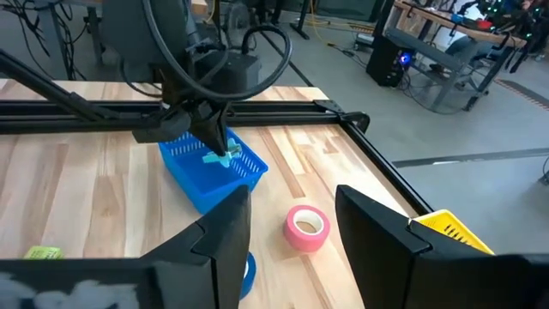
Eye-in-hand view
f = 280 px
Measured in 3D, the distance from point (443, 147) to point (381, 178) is 2.25m.
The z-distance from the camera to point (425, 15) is 3.17m.
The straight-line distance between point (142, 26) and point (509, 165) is 2.98m.
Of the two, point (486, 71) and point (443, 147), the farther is point (486, 71).
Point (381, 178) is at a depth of 0.53m.
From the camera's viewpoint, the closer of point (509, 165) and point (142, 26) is point (142, 26).
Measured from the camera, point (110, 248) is 0.32m away.
